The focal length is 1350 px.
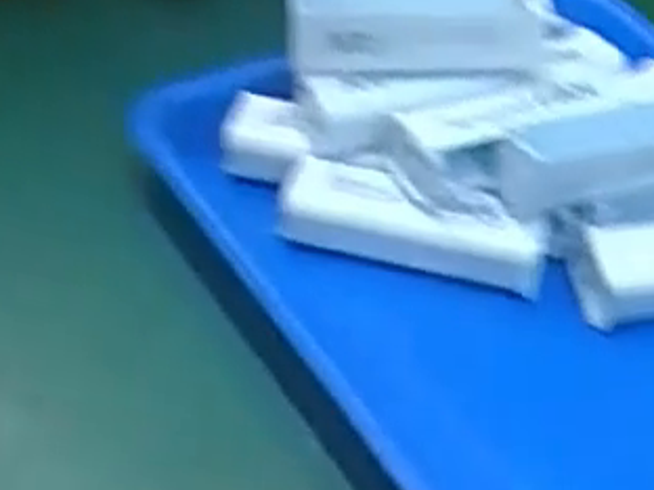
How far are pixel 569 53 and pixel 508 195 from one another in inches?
4.65

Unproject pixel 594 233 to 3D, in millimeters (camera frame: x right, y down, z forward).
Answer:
(103, -5, 513)

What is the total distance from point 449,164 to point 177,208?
0.355 feet

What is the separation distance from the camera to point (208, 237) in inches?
20.23

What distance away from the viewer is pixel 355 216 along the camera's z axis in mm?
529

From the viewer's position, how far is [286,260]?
0.55 meters

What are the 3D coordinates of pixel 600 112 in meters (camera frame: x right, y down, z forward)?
(0.108, -0.053, 0.526)

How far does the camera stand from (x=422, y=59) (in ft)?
1.76

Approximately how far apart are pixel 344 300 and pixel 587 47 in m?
0.17

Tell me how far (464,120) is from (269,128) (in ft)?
0.28

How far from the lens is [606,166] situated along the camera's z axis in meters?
0.51

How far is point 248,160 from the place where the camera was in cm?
55.8

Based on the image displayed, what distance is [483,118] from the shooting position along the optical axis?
1.712 feet

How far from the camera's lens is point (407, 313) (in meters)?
0.55

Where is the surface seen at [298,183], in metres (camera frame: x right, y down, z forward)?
(-0.011, -0.025, 0.546)

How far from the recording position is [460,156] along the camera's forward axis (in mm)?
520
